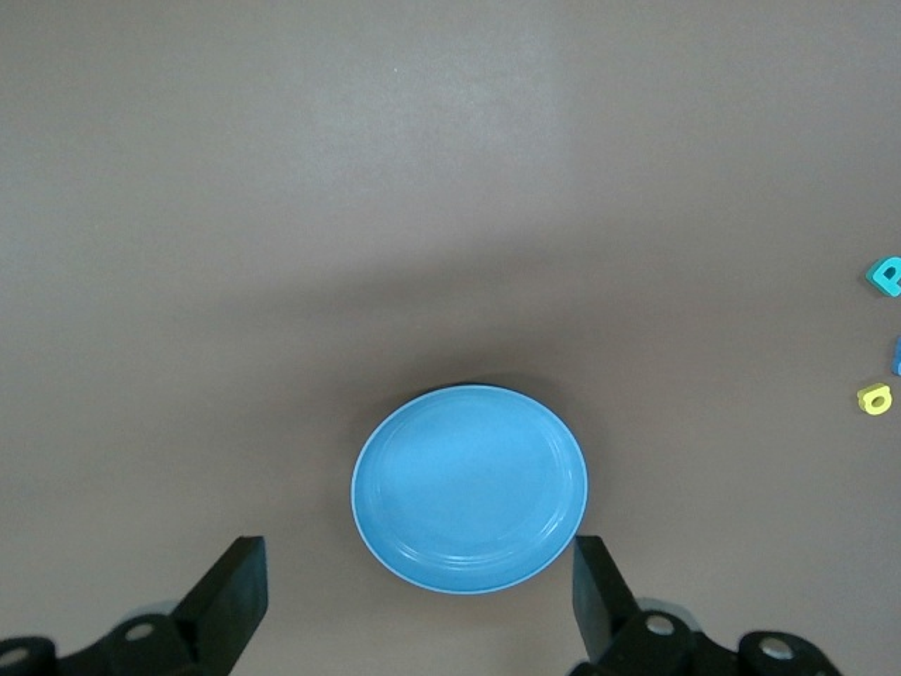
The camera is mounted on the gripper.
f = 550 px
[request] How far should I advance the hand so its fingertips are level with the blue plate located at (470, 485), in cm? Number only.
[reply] 30.5
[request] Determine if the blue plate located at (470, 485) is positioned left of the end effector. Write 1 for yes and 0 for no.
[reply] 0
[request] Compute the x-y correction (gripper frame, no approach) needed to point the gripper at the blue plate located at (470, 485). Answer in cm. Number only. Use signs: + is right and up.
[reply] (2.4, -8.8)
